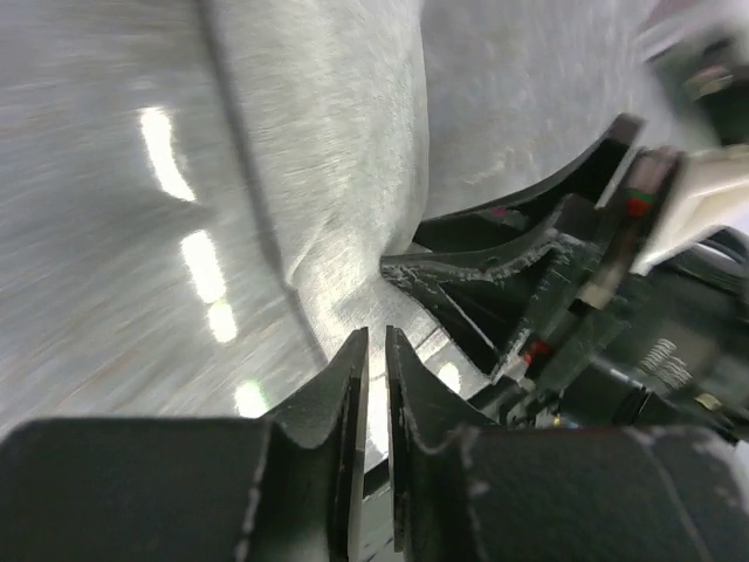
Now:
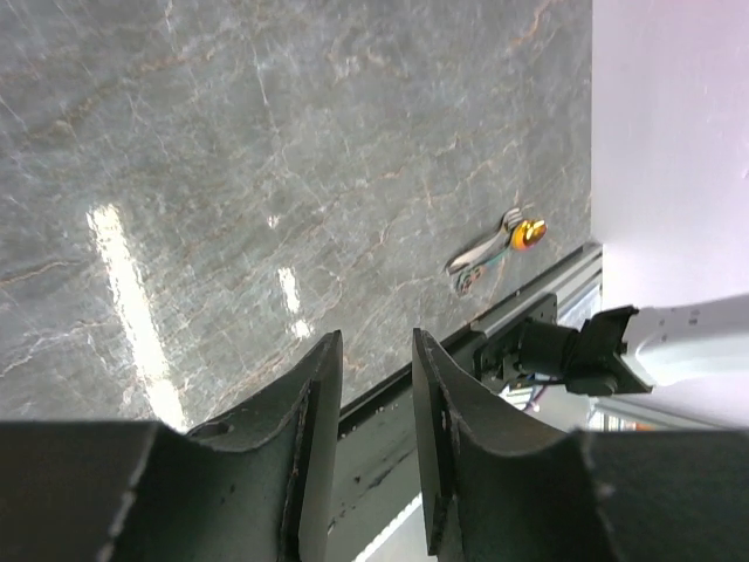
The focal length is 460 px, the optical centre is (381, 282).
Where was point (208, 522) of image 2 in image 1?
on the gripper
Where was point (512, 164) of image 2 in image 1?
hidden
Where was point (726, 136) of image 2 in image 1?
out of view
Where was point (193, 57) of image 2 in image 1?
[14, 125]
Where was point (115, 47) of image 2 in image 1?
out of view
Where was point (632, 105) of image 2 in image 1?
out of view
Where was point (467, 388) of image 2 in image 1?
on the gripper
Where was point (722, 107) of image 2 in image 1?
out of view
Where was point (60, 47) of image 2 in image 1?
out of view
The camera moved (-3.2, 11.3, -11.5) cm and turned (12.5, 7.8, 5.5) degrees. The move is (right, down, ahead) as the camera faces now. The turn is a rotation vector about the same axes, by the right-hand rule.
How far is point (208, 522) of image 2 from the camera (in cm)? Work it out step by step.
In image 1: it moves with the camera, so can't triangulate
Depth by eye ≈ 4.3 cm
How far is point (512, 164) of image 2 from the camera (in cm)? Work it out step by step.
In image 1: hidden, so can't triangulate
Depth by eye ≈ 51.0 cm
